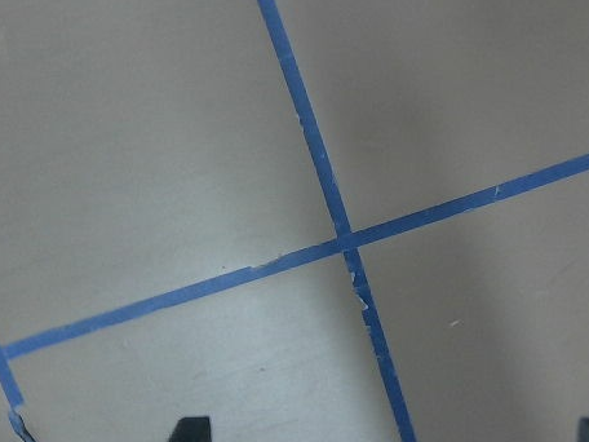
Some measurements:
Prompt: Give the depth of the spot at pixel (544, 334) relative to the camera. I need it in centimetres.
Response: Roughly 39 cm from the viewpoint.

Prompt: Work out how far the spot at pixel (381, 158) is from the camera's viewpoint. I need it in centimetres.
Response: Maybe 38 cm.

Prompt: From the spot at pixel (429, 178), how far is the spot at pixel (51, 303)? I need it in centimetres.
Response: Somewhere around 26 cm.

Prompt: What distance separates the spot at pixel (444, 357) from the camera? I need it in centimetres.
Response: Approximately 40 cm.

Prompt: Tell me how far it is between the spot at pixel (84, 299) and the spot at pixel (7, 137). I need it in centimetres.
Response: ~11 cm

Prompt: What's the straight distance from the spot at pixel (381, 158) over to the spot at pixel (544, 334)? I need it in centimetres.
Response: About 16 cm.

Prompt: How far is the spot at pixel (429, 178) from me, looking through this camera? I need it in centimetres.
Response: It's about 38 cm away.

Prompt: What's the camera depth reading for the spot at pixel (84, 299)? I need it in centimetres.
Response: Somewhere near 40 cm.

